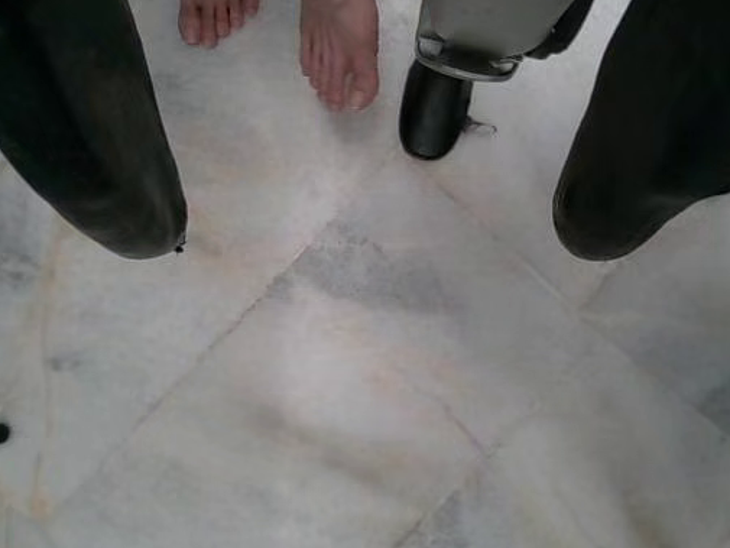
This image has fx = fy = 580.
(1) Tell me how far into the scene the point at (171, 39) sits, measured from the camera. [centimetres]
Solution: The depth is 63.4 cm.
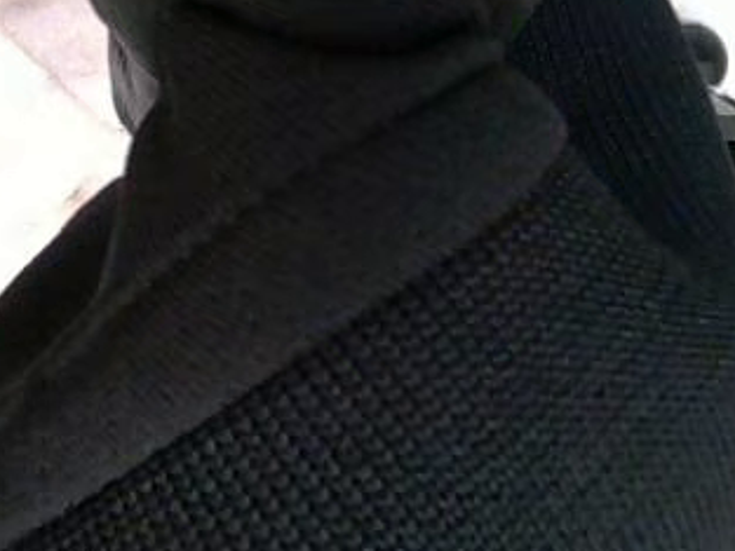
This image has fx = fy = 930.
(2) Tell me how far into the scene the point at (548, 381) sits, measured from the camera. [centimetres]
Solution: The depth is 6.7 cm.
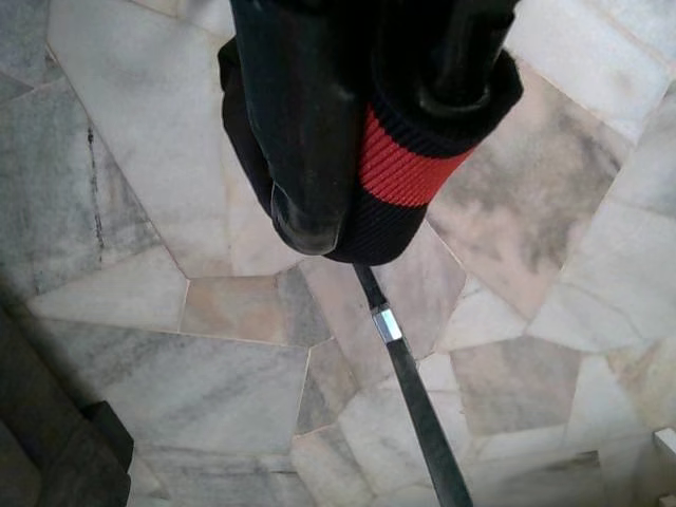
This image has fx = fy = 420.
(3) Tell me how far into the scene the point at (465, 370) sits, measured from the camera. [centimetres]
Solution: The depth is 86.2 cm.
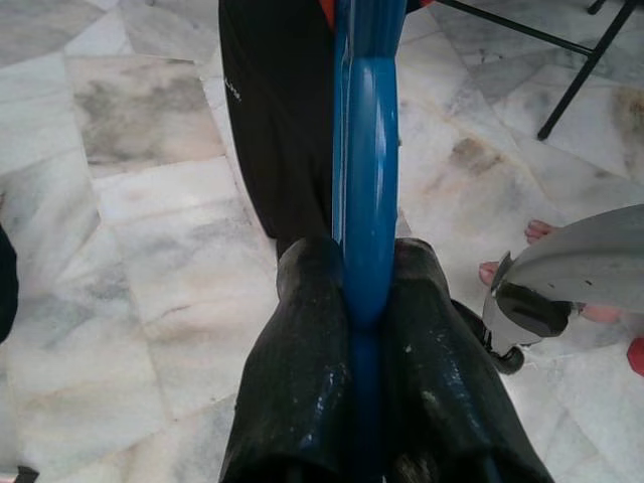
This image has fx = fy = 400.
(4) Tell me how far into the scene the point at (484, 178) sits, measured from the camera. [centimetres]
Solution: The depth is 89.2 cm.
